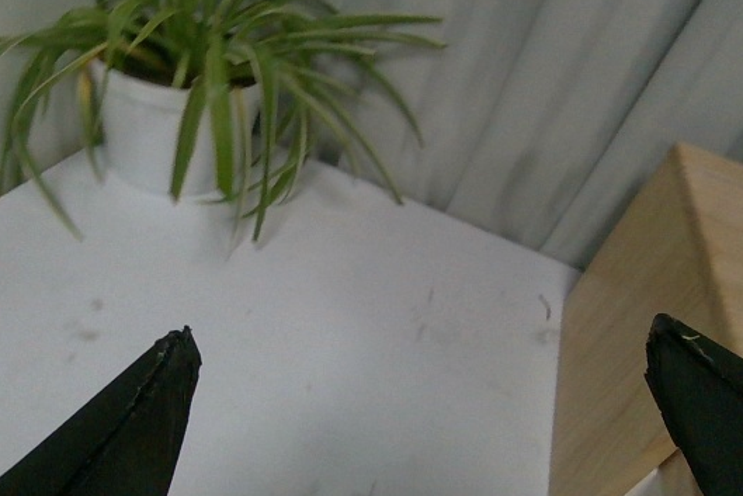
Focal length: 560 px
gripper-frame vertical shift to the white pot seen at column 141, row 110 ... 10.5 cm down
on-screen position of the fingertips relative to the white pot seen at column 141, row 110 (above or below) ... below
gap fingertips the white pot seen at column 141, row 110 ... 44.7 cm
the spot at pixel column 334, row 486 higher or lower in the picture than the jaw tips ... lower
